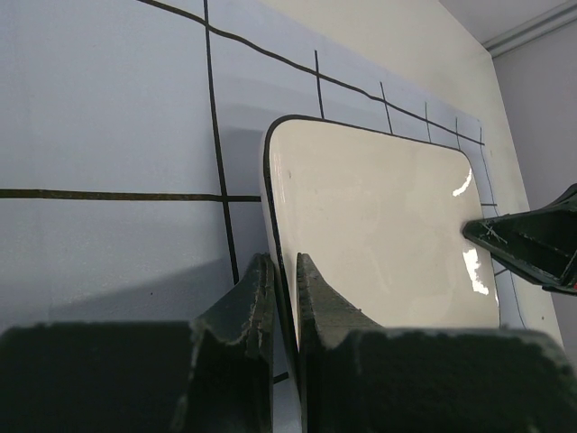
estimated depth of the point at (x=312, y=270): 0.122 m.
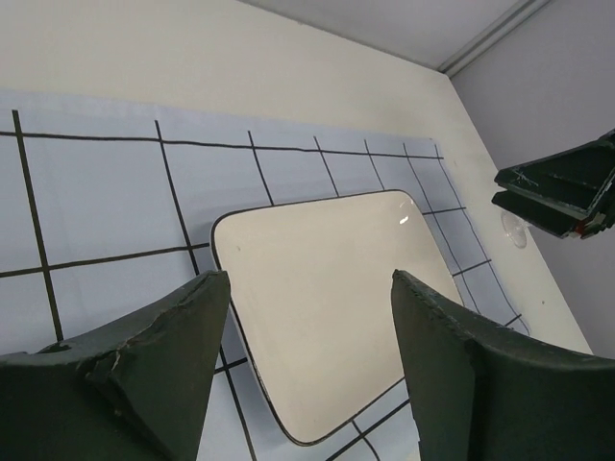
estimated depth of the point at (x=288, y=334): 0.270 m.
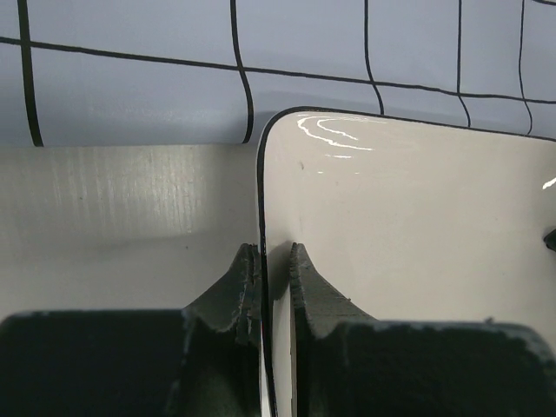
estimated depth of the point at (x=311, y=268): 0.111 m.
